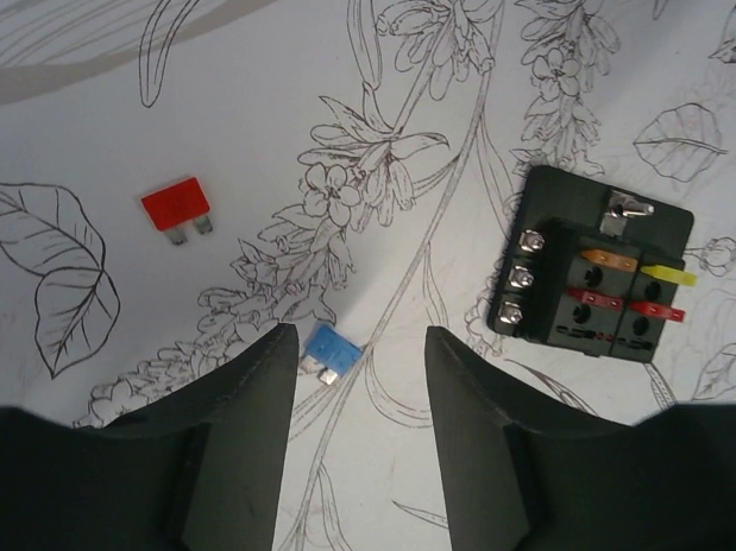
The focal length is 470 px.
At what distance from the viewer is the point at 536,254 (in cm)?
18.9

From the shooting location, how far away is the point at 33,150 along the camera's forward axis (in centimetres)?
14.4

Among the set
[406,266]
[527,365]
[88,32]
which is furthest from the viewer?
[527,365]

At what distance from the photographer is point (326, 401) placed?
0.18m

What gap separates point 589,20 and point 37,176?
0.678 feet

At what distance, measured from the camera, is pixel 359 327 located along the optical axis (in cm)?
18.2

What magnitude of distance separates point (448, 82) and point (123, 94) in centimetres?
11.2

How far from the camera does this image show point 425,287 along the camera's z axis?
0.19 m

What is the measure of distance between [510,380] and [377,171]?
0.10m

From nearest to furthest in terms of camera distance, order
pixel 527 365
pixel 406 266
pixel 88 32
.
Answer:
1. pixel 88 32
2. pixel 406 266
3. pixel 527 365

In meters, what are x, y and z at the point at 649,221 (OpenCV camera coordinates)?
(0.122, -0.023, 0.201)

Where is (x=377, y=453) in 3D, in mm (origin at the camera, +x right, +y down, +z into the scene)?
(4, 75, 195)

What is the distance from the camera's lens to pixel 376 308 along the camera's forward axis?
182 millimetres

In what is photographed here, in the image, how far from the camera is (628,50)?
7.42 inches

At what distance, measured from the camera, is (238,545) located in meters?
0.08

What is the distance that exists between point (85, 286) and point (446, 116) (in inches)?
5.56

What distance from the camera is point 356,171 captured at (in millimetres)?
170

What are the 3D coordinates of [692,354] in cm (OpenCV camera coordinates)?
(16.1, 3.9, 22.9)

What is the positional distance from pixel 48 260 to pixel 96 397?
5.0 centimetres

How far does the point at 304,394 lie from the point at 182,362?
1.86 inches

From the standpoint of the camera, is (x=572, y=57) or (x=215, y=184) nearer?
(x=215, y=184)

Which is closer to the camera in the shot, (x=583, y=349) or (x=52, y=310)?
(x=52, y=310)

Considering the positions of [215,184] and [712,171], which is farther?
[712,171]
